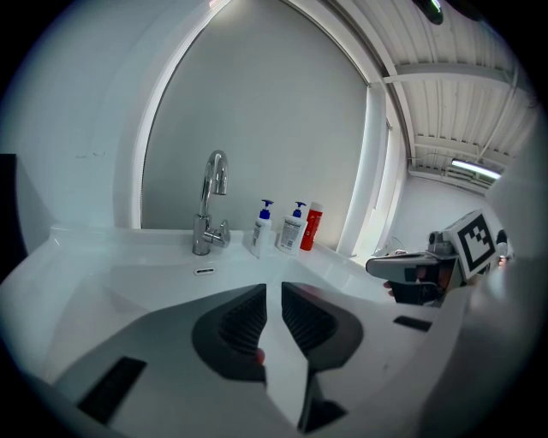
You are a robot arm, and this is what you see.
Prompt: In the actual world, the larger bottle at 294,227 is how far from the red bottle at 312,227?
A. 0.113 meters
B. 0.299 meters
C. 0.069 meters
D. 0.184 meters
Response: A. 0.113 meters

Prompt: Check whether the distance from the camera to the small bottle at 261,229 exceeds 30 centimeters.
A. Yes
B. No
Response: A. Yes

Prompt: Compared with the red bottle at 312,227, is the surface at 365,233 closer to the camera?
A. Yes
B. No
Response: B. No

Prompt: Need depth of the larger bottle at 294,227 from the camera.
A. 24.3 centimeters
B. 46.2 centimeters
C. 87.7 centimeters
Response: B. 46.2 centimeters

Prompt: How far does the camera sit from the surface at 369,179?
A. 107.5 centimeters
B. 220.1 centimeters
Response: A. 107.5 centimeters

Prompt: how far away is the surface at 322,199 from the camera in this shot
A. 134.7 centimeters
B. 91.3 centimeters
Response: B. 91.3 centimeters

